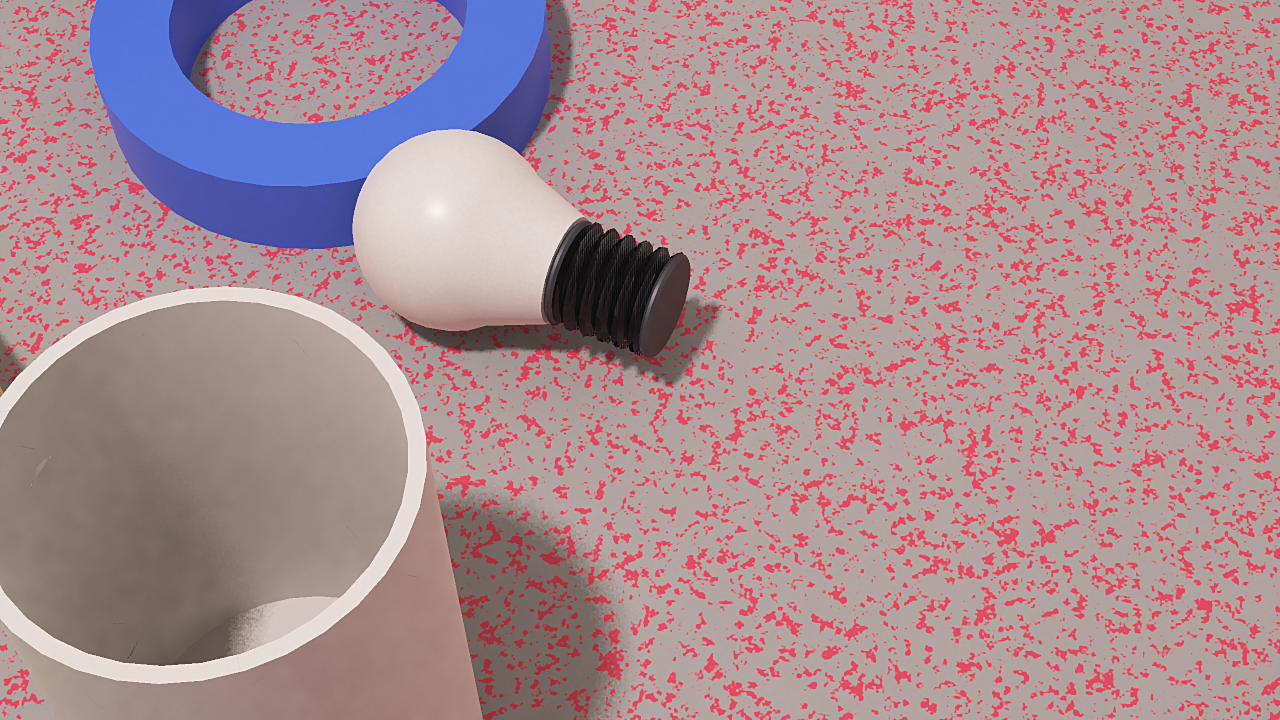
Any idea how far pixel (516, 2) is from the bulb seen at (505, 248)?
approx. 9.1 centimetres

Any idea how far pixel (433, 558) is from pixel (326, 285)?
approx. 16.4 centimetres

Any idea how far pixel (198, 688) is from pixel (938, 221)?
approx. 25.1 centimetres

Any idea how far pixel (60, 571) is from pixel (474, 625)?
approx. 9.9 centimetres

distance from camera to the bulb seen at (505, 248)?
approx. 44.3 centimetres

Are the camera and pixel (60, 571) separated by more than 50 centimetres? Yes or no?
no

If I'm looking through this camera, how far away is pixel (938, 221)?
approx. 49.3 centimetres

